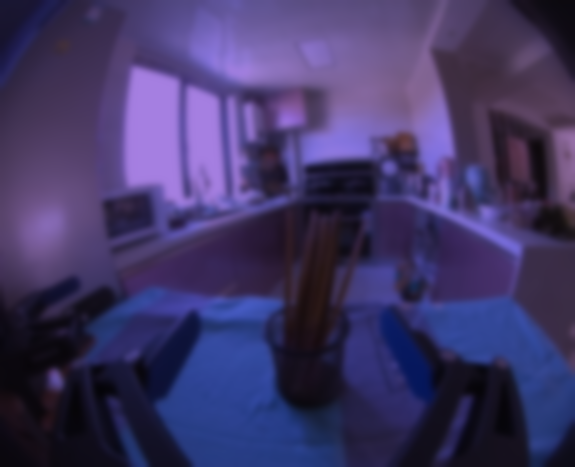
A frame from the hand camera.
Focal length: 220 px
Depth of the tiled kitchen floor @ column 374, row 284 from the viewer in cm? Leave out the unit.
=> 191.0
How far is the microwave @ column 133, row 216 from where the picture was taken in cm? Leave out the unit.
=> 76.4
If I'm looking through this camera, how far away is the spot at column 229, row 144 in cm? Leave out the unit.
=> 219.1
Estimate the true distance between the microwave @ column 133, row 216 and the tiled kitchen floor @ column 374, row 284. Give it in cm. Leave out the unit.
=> 190.4
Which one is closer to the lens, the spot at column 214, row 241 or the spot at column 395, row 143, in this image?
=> spot at column 214, row 241
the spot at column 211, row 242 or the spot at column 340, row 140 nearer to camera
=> spot at column 211, row 242
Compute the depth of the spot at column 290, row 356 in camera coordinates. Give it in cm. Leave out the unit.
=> 17.3
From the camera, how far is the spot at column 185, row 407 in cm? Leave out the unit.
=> 18.3
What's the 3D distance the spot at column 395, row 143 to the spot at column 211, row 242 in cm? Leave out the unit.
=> 238.7
